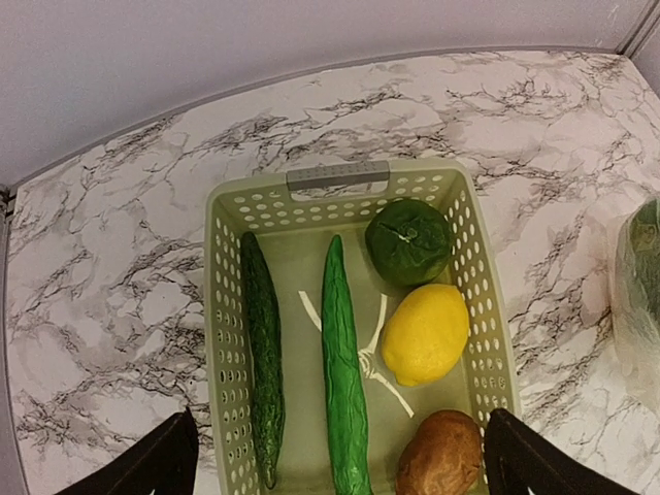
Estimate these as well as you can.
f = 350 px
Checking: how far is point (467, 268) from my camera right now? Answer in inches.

Approx. 10.8 in

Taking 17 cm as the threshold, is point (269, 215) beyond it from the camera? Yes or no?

Yes

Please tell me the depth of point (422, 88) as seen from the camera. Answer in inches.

Approx. 15.5 in

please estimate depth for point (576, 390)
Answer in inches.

Approx. 10.8 in

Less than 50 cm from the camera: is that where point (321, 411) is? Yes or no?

Yes

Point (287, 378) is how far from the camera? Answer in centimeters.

Approx. 29.0 cm

